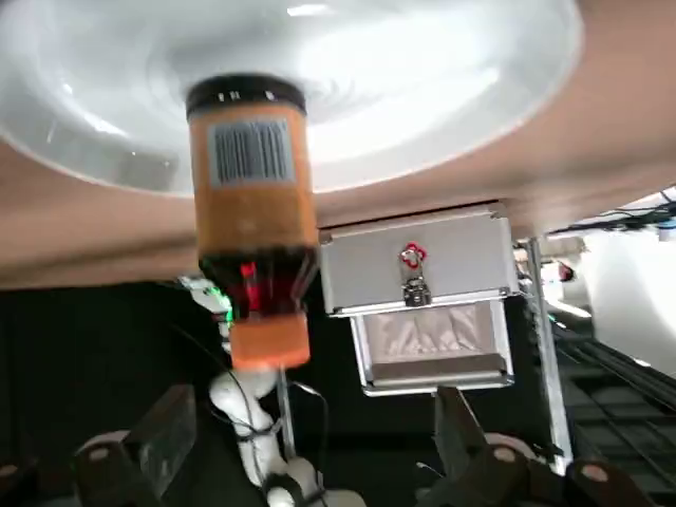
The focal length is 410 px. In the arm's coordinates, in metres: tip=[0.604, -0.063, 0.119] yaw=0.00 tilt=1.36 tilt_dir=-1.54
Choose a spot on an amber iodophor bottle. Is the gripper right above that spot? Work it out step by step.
Amber iodophor bottle: at (257, 226)
Spot straight below the gripper: (274, 105)
Gap right in the image ≈ -0.008 m
Gap up in the image ≈ 0.028 m, after correcting for the viewing angle (in raw pixels, the point is below the landing spot)
Image right, in the arm's axes = (cos(yaw), sin(yaw)) = (cos(0.00), sin(0.00)) = (1.000, 0.000)
Image up, in the arm's axes = (-sin(yaw), cos(yaw)) = (0.000, 1.000)
Move = gap right × image right + gap up × image up = -0.008 × (1.000, 0.000) + 0.028 × (0.000, 1.000) = (-0.008, 0.028) m
Target = tip + move = (0.604, -0.063) + (-0.008, 0.028) = (0.596, -0.035) m
Distance to move = √((-0.008)² + 0.028²) = 0.029 m
Lined up (within 0.02 m)? 0.029 ≥ 0.02, so no
